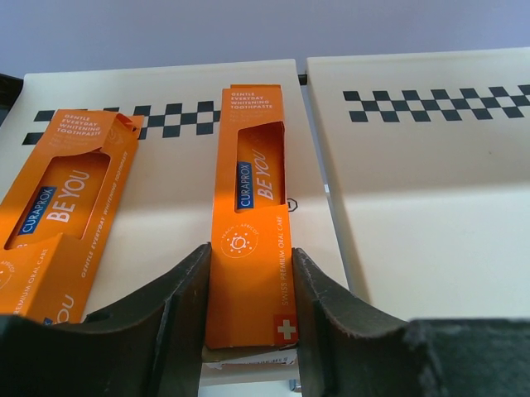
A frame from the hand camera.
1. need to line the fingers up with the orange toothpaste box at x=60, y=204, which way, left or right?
left
